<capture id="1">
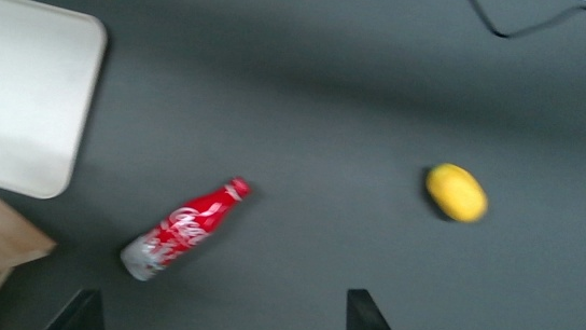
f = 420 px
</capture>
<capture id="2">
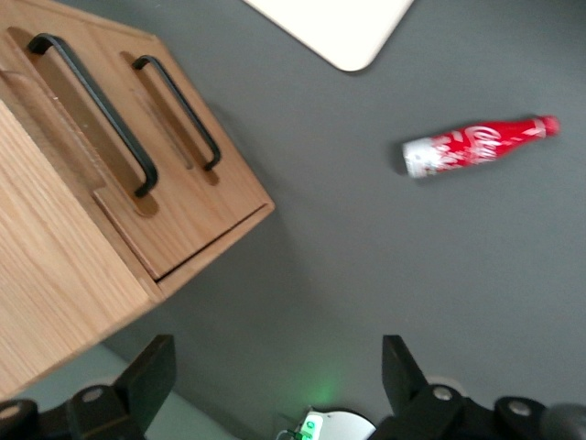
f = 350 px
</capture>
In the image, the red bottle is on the right.
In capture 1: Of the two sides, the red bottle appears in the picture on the left.
